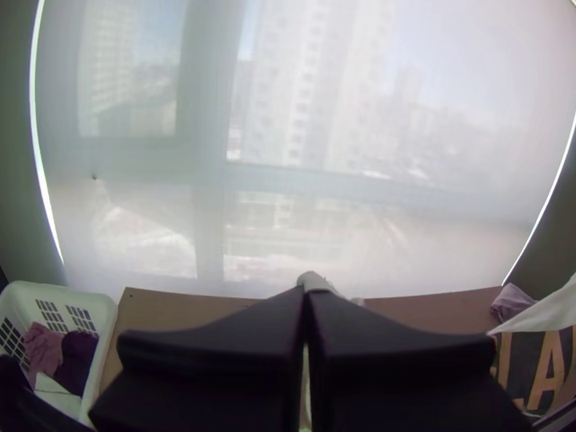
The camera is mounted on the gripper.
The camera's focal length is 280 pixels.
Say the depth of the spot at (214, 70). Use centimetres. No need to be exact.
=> 54 centimetres
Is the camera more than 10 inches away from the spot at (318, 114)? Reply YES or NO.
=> YES
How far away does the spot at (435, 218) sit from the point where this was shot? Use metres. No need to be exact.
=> 0.77 metres
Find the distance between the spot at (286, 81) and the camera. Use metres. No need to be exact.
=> 0.57 metres
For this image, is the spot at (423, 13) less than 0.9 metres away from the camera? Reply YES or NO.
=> YES
